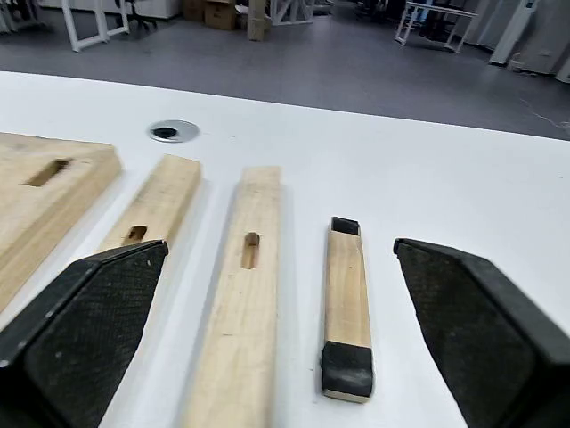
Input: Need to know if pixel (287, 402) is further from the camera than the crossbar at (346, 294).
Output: No
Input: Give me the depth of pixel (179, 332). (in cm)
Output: Approx. 15.6 cm
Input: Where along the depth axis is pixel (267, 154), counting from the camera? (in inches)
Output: Approx. 12.1 in
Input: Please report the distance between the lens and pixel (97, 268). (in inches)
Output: Approx. 2.6 in
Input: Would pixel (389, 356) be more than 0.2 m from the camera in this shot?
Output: No
